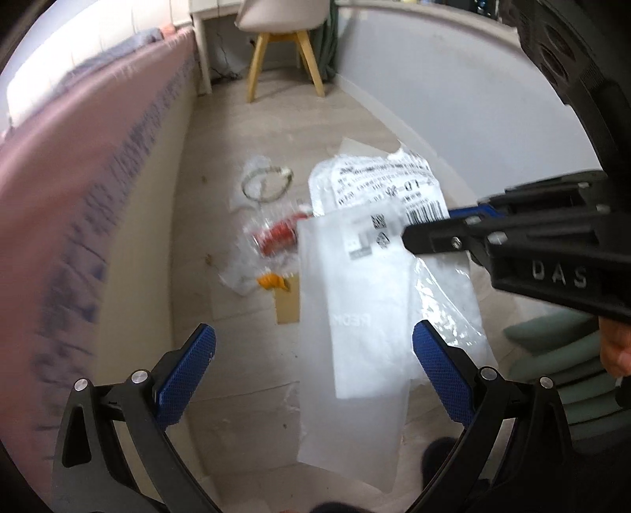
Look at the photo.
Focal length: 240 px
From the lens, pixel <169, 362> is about 3.1 inches away.
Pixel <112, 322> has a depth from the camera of 10.1 inches.
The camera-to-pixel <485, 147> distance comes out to 19.8 inches.
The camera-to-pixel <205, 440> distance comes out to 13.7 inches.
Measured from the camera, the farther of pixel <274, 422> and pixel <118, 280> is pixel <274, 422>.
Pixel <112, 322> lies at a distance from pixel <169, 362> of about 11.7 inches.
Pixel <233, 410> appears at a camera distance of 15.4 inches.
